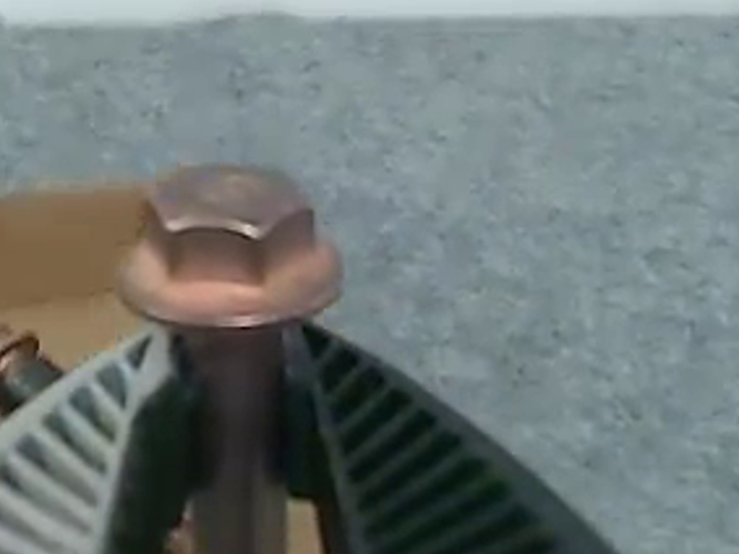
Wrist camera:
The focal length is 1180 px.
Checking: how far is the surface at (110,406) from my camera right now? Somewhere near 11.2 cm.
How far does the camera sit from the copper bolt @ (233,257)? It's roughly 11.4 cm from the lens.
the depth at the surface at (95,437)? 10.7 cm, roughly.
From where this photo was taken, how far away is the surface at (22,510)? About 9.7 cm from the camera.
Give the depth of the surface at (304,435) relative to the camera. Approximately 12.1 cm.
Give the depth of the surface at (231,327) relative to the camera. I'd say 11.3 cm.
